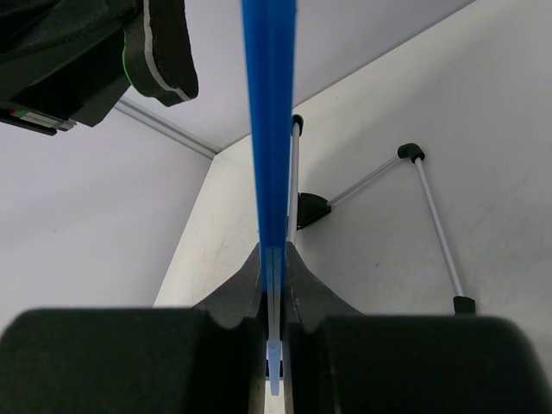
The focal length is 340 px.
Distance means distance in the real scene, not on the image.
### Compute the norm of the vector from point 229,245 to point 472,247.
~36.9 centimetres

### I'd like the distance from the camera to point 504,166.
~20.8 centimetres

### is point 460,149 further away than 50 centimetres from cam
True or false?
false

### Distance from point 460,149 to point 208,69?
~44.2 centimetres

